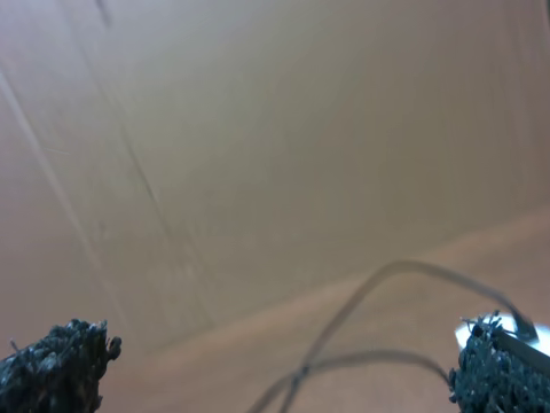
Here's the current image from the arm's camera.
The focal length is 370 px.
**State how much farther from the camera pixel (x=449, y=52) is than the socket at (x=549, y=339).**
0.280 m

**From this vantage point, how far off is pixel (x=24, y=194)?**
0.608 m

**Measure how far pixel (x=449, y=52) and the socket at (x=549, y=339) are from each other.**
0.443 m

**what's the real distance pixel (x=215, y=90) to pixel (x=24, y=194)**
0.353 m

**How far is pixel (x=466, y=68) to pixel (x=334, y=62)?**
0.208 m

